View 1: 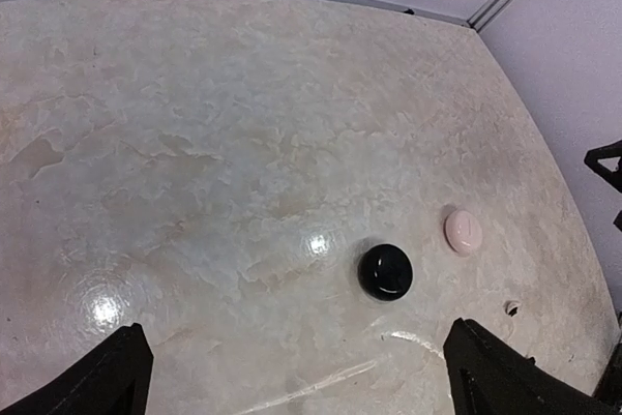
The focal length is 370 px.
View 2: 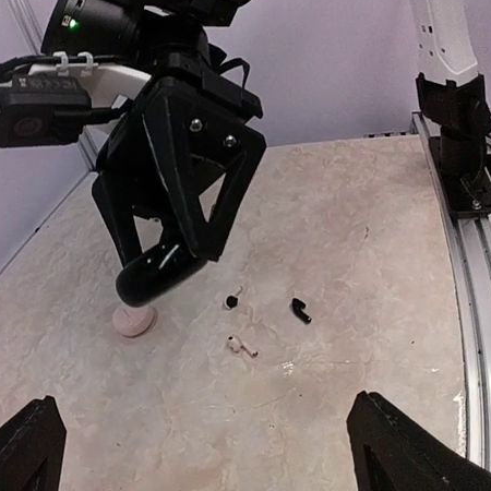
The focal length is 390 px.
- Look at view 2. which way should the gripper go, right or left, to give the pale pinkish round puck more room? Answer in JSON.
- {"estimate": "right"}
